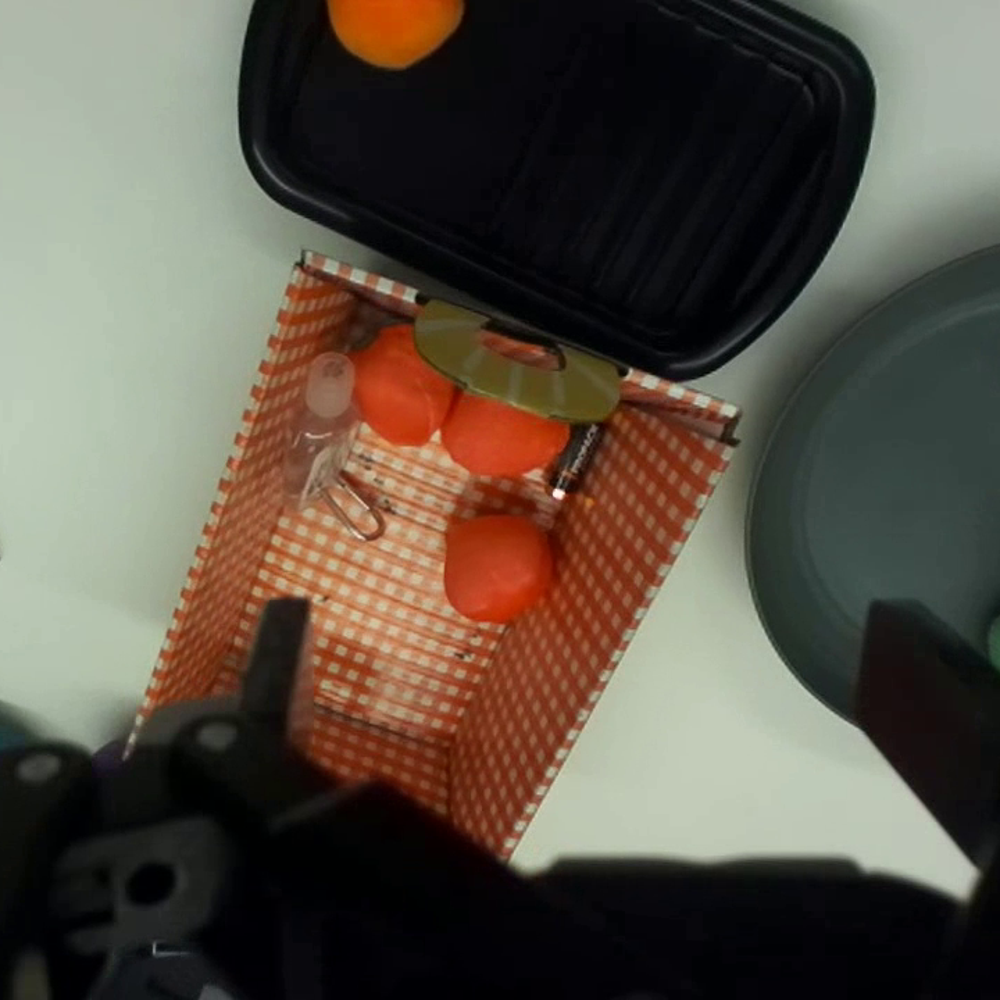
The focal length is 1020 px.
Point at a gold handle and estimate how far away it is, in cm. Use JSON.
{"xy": [464, 346], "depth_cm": 36.6}
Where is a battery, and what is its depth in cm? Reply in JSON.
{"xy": [577, 459], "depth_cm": 47.8}
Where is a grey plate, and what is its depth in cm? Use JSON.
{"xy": [909, 417], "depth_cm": 46.8}
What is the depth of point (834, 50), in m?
0.403
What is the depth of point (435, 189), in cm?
45.4
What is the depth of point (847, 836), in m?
0.560
